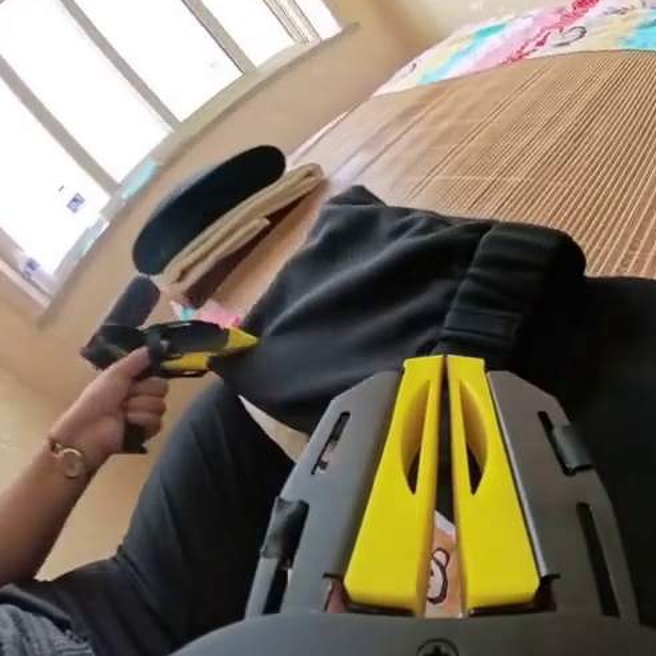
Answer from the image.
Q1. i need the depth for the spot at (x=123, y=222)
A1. about 1.61 m

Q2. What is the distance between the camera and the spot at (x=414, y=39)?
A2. about 1.84 m

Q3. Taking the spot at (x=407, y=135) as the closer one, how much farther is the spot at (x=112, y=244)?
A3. about 0.78 m

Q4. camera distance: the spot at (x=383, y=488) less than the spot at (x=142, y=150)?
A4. yep

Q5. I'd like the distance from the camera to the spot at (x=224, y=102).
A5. about 1.73 m

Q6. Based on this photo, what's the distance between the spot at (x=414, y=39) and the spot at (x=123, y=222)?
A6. about 1.84 m

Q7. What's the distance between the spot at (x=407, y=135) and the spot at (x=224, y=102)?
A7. about 1.34 m

